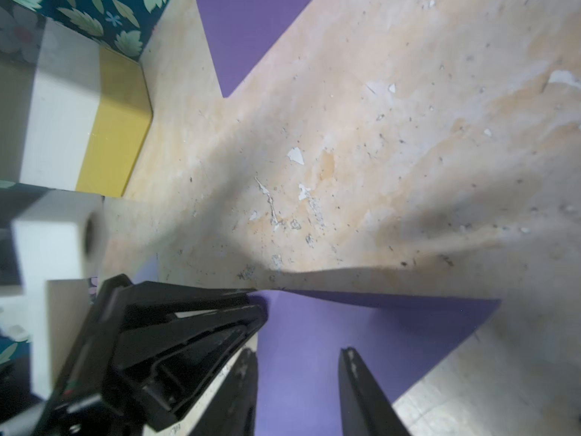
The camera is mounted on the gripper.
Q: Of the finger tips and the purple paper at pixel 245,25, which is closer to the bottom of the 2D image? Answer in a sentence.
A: The finger tips are closer to the bottom edge than the purple paper at pixel 245,25.
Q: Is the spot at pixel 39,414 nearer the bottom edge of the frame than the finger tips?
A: Yes.
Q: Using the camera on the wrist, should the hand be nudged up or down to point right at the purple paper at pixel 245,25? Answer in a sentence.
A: Go up to aim at the purple paper at pixel 245,25.
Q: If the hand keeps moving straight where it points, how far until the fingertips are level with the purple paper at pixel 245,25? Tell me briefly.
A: Approx. 0.189 metres.
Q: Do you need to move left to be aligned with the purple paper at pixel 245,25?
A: yes
